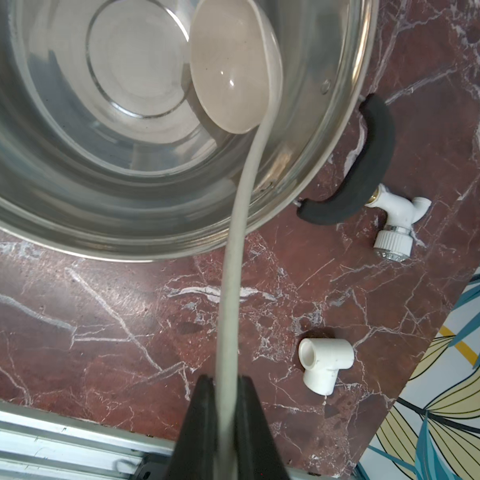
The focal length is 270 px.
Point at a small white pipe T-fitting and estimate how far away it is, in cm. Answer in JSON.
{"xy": [327, 355], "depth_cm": 32.7}
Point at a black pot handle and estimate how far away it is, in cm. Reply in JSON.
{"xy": [327, 212], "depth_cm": 17.4}
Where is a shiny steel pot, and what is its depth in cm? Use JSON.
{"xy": [33, 105], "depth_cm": 21.3}
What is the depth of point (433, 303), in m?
0.413
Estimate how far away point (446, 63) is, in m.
0.322
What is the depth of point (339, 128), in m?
0.165
